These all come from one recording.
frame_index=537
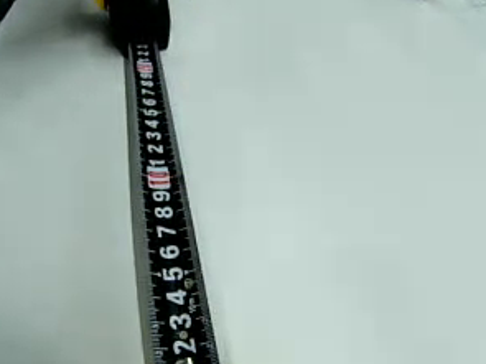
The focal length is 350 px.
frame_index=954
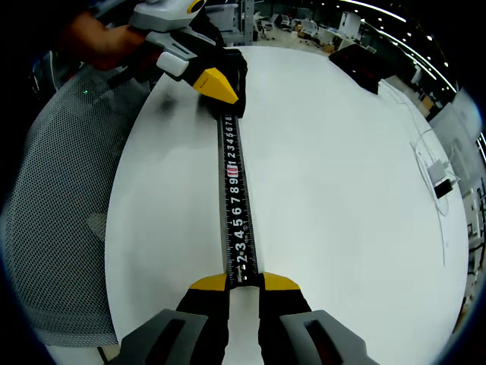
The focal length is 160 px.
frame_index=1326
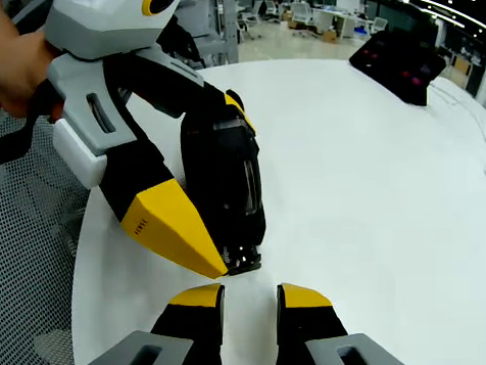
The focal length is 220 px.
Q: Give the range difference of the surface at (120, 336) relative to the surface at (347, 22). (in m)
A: -2.600 m
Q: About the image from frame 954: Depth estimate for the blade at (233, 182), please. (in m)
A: 0.142 m
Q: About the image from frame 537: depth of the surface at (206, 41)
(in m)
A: 0.252 m
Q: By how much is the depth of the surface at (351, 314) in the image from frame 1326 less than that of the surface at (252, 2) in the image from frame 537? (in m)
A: 0.184 m
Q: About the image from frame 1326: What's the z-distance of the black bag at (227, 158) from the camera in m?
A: 0.129 m
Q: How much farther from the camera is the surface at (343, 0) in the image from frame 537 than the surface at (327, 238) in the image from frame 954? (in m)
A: 0.192 m
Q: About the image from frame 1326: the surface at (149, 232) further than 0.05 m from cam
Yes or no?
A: Yes
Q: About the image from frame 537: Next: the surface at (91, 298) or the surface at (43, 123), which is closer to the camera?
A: The surface at (91, 298)
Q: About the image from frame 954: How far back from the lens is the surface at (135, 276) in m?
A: 0.118 m
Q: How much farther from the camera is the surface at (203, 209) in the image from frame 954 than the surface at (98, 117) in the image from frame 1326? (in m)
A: 0.070 m
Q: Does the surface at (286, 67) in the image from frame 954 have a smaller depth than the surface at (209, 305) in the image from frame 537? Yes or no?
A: No
